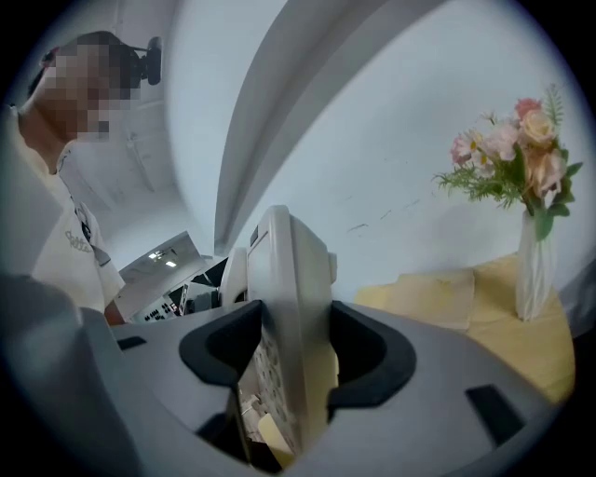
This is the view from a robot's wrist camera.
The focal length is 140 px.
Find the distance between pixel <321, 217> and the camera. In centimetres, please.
Pixel <321, 217> lies at roughly 53.5 cm from the camera.

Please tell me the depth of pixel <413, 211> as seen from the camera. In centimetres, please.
In this image, the depth of pixel <413, 211> is roughly 30.8 cm.

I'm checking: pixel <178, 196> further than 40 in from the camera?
Yes

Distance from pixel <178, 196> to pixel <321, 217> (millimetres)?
The real-world distance between pixel <321, 217> and pixel <178, 196> is approximately 3285 mm.

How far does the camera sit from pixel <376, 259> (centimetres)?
Pixel <376, 259> is at a depth of 45.4 cm.

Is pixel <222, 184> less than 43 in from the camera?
Yes

